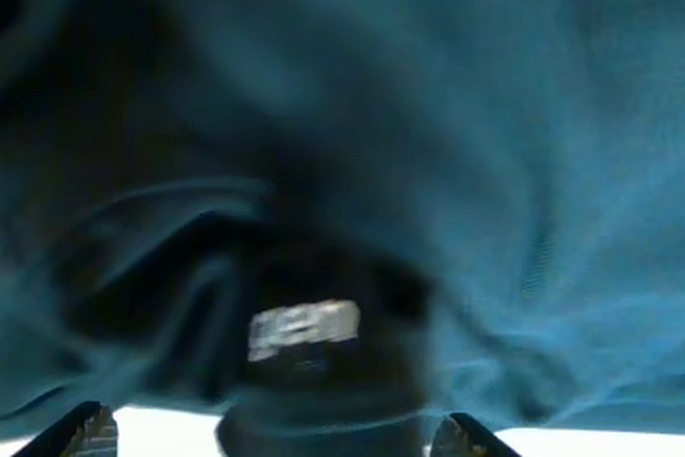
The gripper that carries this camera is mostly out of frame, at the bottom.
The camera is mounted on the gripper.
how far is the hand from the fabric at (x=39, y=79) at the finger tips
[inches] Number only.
4
